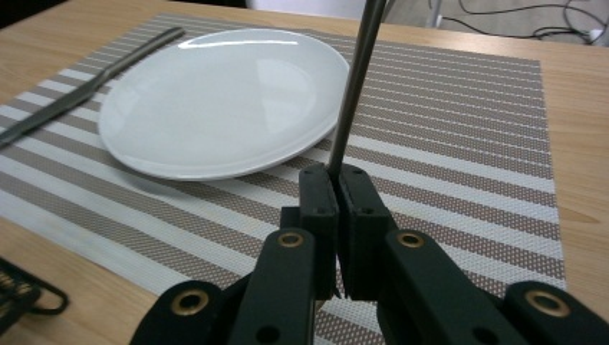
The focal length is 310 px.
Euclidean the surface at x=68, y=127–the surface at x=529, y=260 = 33.9 centimetres
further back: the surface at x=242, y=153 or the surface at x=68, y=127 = the surface at x=68, y=127
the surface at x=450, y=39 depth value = 31.4 centimetres
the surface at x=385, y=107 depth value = 24.7 centimetres
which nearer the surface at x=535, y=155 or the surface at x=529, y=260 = the surface at x=529, y=260
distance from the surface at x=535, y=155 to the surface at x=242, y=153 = 19.4 centimetres
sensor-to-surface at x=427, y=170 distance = 20.1 centimetres
